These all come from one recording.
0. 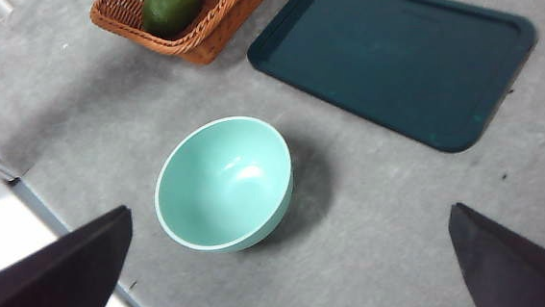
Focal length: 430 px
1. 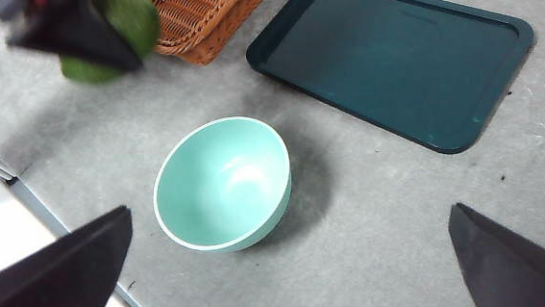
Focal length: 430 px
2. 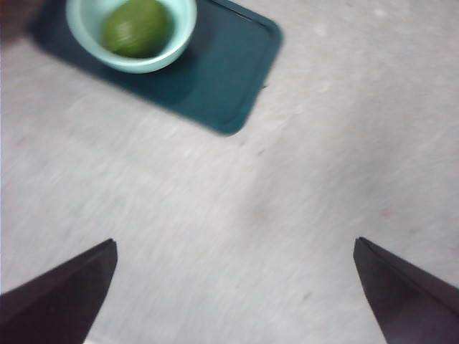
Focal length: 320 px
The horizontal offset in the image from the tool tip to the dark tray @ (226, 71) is 1.1 cm left.
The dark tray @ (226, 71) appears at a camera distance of 39.2 cm.
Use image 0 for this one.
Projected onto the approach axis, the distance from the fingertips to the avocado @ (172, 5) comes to 42.6 cm.
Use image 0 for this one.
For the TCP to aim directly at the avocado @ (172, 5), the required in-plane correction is 14.0 cm left and 0.6 cm up.
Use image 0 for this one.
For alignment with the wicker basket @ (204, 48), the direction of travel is left.
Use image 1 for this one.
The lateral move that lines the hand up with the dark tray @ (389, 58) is 10.3 cm right.
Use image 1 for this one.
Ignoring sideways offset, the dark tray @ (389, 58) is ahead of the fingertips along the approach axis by 33.5 cm.
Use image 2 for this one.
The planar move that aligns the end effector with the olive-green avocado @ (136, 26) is 10.1 cm left and 9.0 cm up.
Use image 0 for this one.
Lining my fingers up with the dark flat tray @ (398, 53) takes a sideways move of 11.2 cm right.
